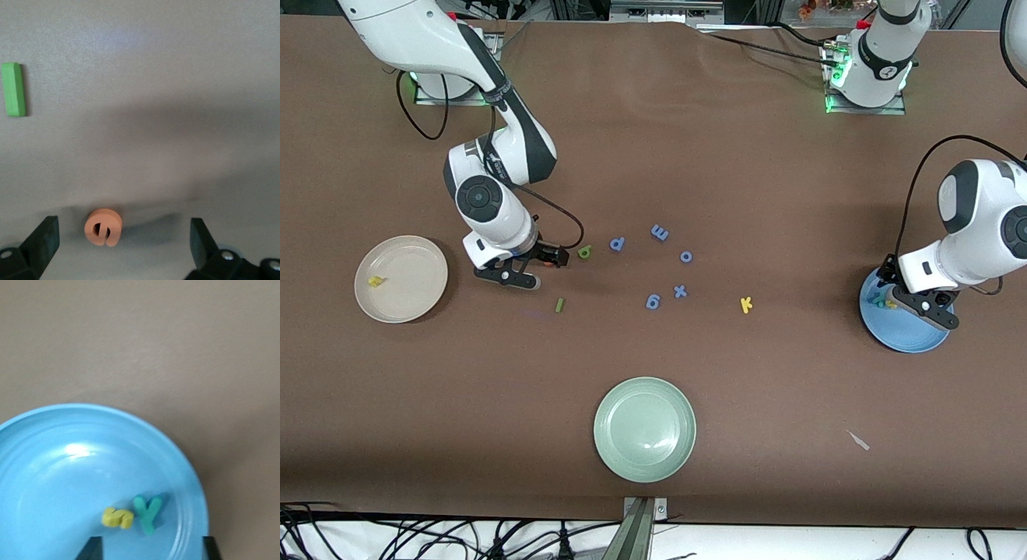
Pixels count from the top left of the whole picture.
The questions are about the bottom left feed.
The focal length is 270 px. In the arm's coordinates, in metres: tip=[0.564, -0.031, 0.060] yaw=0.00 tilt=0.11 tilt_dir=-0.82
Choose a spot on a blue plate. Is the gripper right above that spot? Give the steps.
Blue plate: at (29, 486)
Going straight down, the gripper lands at: (151, 513)
Gap right in the image ≈ -0.098 m
Gap up in the image ≈ 0.024 m
Image right, in the arm's axes = (cos(yaw), sin(yaw)) = (cos(0.00), sin(0.00)) = (1.000, 0.000)
Image up, in the arm's axes = (-sin(yaw), cos(yaw)) = (0.000, 1.000)
Move = gap right * image right + gap up * image up = -0.098 * (1.000, 0.000) + 0.024 * (0.000, 1.000) = (-0.098, 0.024) m
New position = tip + move = (0.564, -0.031) + (-0.098, 0.024) = (0.466, -0.007) m
Distance to move = sqrt((-0.098)^2 + 0.024^2) = 0.101 m
Lined up (within 0.02 m)? 0.101 >= 0.02, so no
